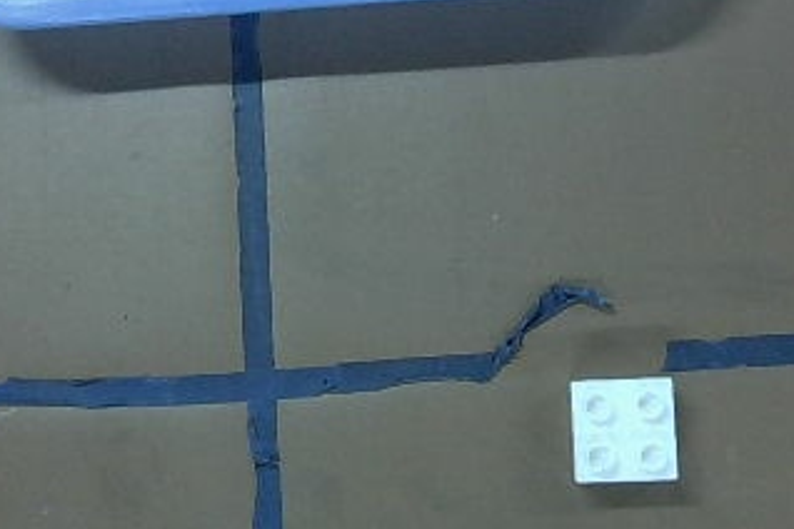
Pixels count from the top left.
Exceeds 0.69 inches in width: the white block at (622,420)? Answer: Yep
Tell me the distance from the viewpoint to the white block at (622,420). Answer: 0.359 meters
